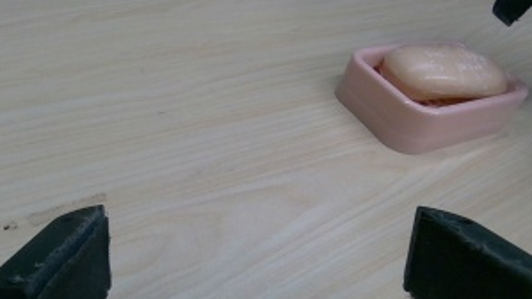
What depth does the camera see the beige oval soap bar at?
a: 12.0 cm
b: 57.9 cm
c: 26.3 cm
c

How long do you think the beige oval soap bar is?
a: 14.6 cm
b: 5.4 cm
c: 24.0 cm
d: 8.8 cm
d

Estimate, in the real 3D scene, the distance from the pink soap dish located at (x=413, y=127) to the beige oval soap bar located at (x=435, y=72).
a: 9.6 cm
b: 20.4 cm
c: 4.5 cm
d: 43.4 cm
c

